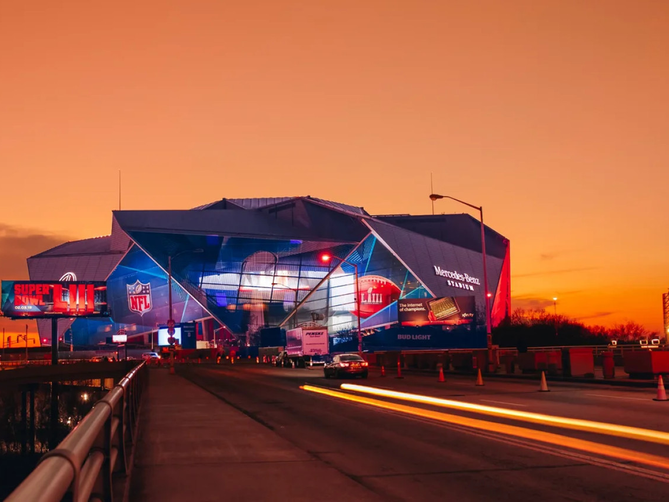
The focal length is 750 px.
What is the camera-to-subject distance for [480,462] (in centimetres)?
1151

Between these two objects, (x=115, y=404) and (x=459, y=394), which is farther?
(x=459, y=394)

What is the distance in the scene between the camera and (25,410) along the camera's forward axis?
69.7 m

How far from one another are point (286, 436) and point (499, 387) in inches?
628

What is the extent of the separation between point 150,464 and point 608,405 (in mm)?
13102

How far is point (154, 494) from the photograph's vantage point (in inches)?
371

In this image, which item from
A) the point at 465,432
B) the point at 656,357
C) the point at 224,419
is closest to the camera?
the point at 465,432

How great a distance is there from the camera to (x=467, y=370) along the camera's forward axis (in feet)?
148

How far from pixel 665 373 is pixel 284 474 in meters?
24.8

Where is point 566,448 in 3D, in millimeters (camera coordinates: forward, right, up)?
(12681, 3909, -3327)

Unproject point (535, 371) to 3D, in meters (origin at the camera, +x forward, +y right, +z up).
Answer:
(38.77, 10.38, -6.23)

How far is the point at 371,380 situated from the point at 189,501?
3004 cm

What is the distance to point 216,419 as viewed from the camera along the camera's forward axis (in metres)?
19.0

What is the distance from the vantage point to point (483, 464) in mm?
11389

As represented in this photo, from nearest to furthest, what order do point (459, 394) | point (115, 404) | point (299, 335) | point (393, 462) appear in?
point (115, 404) < point (393, 462) < point (459, 394) < point (299, 335)

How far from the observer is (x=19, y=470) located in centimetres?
4091

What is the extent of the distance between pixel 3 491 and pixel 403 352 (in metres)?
37.7

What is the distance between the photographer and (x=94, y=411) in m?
5.50

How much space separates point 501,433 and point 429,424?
2385mm

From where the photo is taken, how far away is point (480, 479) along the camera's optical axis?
10103 mm

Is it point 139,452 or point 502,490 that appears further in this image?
point 139,452

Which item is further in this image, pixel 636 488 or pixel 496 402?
pixel 496 402

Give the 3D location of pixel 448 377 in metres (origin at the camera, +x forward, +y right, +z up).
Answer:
(40.01, 6.09, -6.76)
